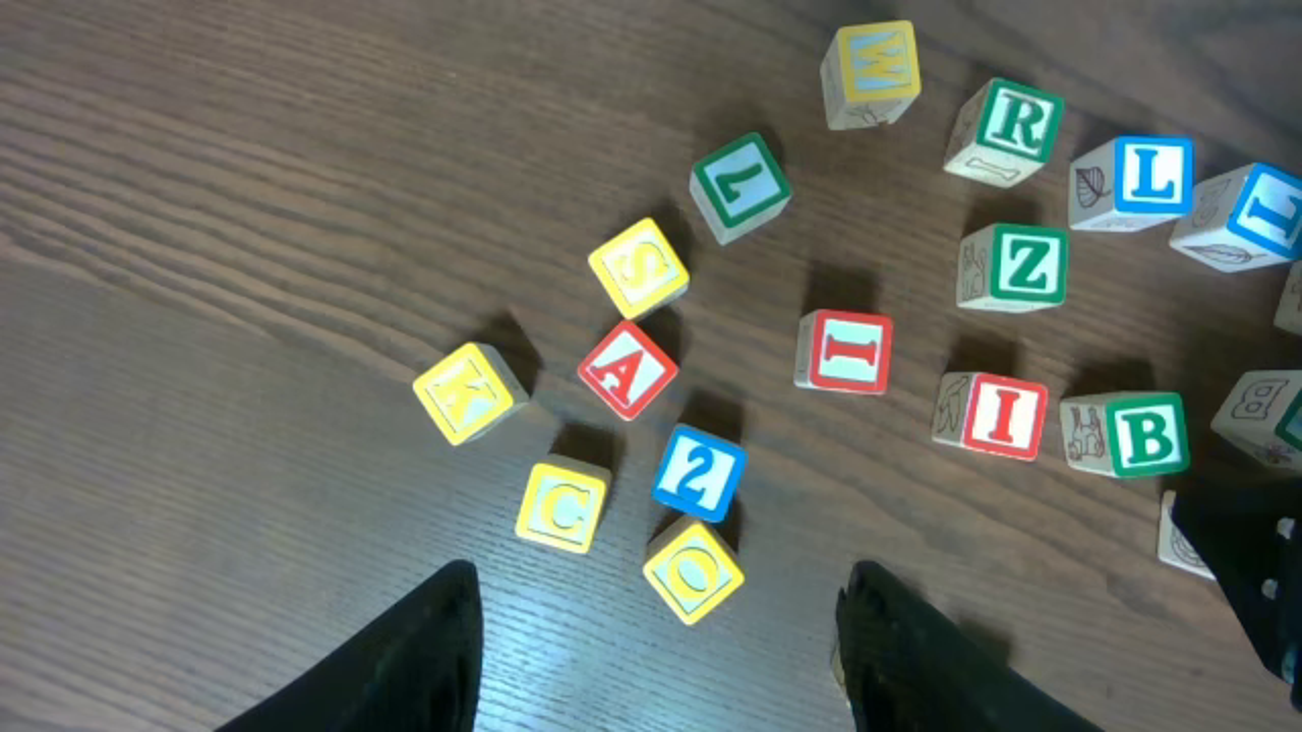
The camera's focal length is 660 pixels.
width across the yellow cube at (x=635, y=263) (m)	0.030
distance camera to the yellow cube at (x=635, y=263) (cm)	25.7
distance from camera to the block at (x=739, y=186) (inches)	10.1
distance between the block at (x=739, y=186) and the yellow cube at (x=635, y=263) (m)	0.050
